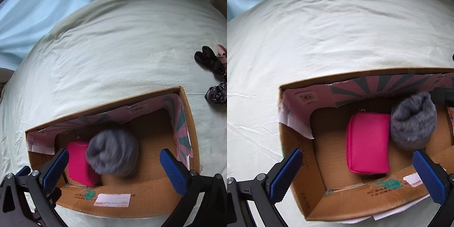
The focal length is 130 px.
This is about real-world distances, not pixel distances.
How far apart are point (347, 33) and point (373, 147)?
25.5 centimetres

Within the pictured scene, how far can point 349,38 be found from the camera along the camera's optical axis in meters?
0.260

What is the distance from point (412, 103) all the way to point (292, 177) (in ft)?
0.555

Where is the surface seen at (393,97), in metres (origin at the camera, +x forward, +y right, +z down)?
(0.214, 0.093, -0.030)

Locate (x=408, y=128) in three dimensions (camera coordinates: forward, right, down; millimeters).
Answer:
(159, 91, 20)

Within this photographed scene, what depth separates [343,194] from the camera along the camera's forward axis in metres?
0.165

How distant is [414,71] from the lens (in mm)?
149

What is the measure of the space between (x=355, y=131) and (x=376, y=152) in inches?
1.65

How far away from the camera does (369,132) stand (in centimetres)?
17.9

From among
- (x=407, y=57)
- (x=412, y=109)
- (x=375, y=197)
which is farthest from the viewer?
(x=407, y=57)

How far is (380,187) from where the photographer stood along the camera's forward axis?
156 millimetres

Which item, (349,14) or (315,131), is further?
(349,14)

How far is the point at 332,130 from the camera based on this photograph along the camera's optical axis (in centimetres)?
21.2

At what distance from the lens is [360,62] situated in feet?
0.802

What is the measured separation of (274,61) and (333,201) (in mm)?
297

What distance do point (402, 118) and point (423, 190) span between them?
0.102 meters

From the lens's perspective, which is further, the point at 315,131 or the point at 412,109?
the point at 315,131

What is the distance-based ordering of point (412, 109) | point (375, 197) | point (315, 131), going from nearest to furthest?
point (375, 197) < point (412, 109) < point (315, 131)

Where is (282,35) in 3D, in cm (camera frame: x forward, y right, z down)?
(27.6, -16.0, -20.4)

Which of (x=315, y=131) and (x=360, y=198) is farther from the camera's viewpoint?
(x=315, y=131)

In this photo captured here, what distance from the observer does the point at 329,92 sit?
174 mm

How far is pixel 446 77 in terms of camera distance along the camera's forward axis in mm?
161

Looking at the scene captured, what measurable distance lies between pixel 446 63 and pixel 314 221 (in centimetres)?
42.5
